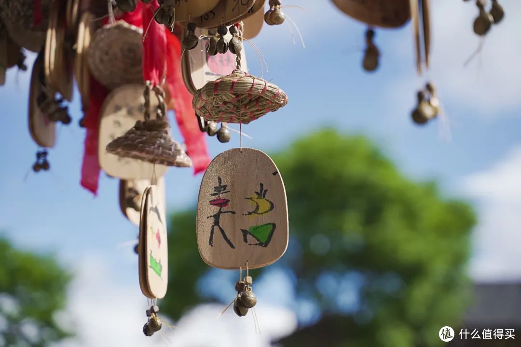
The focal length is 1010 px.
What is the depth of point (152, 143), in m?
0.933
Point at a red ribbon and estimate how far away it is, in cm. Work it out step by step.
Location: (185, 107)
Endpoints: (167, 31), (201, 171)
Apparent size = √((201 − 167)² + (171 − 31)²) = 144 px
True size ≈ 15.5 cm
Depth = focal length × true size ÷ apparent size = 1010 × 15.5 ÷ 144 = 108.7 cm
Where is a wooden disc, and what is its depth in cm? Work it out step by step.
Location: (241, 210)
Endpoints: (239, 268), (243, 148)
Apparent size = √((243 − 239)² + (268 − 148)²) = 120 px
True size ≈ 9.4 cm
Depth = focal length × true size ÷ apparent size = 1010 × 9.4 ÷ 120 = 79.1 cm
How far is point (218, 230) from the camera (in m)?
0.794
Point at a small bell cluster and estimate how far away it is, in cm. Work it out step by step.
Location: (370, 52)
Endpoints: (370, 28), (370, 71)
Apparent size = 71 − 28 = 43 px
True size ≈ 3.7 cm
Depth = focal length × true size ÷ apparent size = 1010 × 3.7 ÷ 43 = 86.9 cm
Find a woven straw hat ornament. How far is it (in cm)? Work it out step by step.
Location: (238, 93)
Endpoints: (192, 104), (278, 86)
Apparent size = √((278 − 192)² + (104 − 86)²) = 88 px
True size ≈ 6.7 cm
Depth = focal length × true size ÷ apparent size = 1010 × 6.7 ÷ 88 = 76.9 cm
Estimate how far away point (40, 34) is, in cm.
111.7
